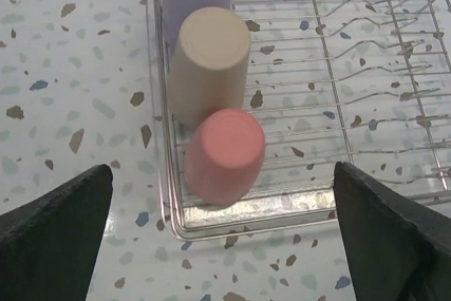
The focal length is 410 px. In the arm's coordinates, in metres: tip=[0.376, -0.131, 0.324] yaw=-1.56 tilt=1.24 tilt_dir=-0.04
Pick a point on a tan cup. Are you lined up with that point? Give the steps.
Tan cup: pixel (210, 60)
Spot straight below the gripper: (191, 236)
Offset right in the picture ≈ 0.004 m
Offset up in the picture ≈ 0.124 m
Picture right, in the arm's axes = (cos(yaw), sin(yaw)) = (cos(-1.56), sin(-1.56)) = (0.011, -1.000)
Picture up, in the arm's axes = (-sin(yaw), cos(yaw)) = (1.000, 0.011)
Move = offset right * picture right + offset up * picture up = 0.004 * (0.011, -1.000) + 0.124 * (1.000, 0.011) = (0.124, -0.003) m
New position = tip + move = (0.376, -0.131) + (0.124, -0.003) = (0.500, -0.134) m
Length of the move = sqrt(0.124^2 + (-0.003)^2) = 0.124 m
Lined up (within 0.02 m)? 0.124 >= 0.02, so no
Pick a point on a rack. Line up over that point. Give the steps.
Rack: pixel (381, 72)
Spot straight below the gripper: (191, 236)
Offset right in the picture ≈ 0.240 m
Offset up in the picture ≈ 0.208 m
Picture right, in the arm's axes = (cos(yaw), sin(yaw)) = (cos(-1.56), sin(-1.56)) = (0.011, -1.000)
Picture up, in the arm's axes = (-sin(yaw), cos(yaw)) = (1.000, 0.011)
Move = offset right * picture right + offset up * picture up = 0.240 * (0.011, -1.000) + 0.208 * (1.000, 0.011) = (0.211, -0.238) m
New position = tip + move = (0.376, -0.131) + (0.211, -0.238) = (0.587, -0.369) m
Length of the move = sqrt(0.211^2 + (-0.238)^2) = 0.318 m
Lined up before moving (within 0.02 m)? 0.318 >= 0.02, so no
